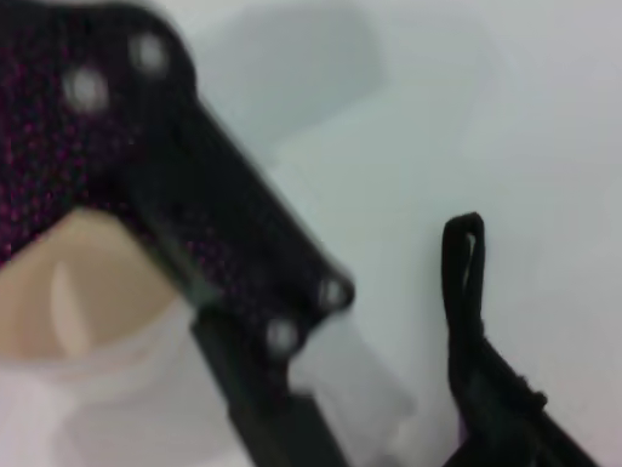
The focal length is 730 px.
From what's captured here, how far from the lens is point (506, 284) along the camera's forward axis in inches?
9.95

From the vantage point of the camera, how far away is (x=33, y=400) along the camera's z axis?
224mm

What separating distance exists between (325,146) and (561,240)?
0.09 metres

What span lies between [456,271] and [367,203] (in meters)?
0.04

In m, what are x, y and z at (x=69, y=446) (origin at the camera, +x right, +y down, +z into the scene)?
(-0.071, 0.063, 0.220)

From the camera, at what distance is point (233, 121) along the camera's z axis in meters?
0.27

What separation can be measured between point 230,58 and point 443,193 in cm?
9.6

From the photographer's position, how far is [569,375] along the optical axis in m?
0.24

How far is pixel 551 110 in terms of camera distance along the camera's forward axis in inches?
11.26

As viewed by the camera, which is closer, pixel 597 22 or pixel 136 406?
pixel 136 406

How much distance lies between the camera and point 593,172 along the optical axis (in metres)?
0.28

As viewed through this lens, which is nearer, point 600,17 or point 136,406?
point 136,406

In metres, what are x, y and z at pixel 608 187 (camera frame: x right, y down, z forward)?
(0.111, -0.017, 0.273)

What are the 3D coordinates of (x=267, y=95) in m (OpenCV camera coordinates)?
(-0.016, -0.052, 0.278)

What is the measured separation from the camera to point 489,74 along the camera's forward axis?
29.1cm

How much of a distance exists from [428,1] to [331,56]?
0.05 metres

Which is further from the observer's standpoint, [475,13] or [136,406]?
[475,13]

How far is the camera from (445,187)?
10.52 inches

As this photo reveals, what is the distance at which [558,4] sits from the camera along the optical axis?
1.017 feet

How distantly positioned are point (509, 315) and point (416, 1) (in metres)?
0.14

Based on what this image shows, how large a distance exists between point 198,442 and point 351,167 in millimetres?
108
